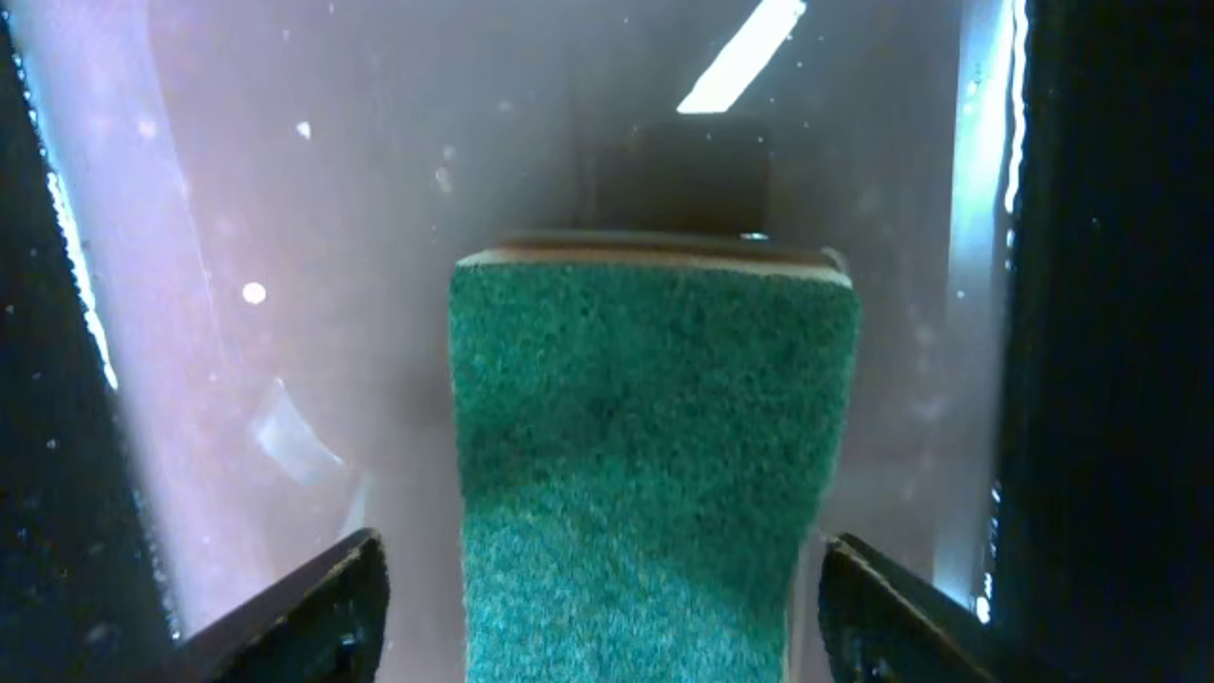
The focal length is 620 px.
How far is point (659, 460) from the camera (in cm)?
8.8
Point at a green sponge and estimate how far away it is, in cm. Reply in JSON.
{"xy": [651, 376], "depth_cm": 8.5}
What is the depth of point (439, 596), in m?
0.130
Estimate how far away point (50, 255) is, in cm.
11.6
